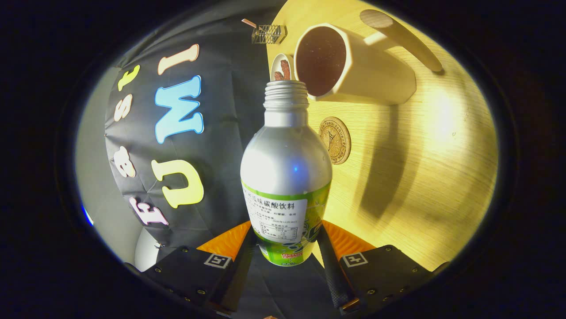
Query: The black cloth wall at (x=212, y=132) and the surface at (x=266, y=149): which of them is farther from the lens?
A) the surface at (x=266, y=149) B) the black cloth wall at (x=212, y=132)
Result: B)
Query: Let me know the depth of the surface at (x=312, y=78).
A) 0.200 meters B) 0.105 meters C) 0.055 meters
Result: B)
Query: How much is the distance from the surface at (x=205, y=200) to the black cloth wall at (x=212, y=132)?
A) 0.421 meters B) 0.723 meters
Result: A)
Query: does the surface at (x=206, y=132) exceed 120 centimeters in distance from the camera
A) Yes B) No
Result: B)
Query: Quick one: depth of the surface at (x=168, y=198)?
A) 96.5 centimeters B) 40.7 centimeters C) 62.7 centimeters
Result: C)
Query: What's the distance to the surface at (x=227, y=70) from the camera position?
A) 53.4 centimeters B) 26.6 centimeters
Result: A)
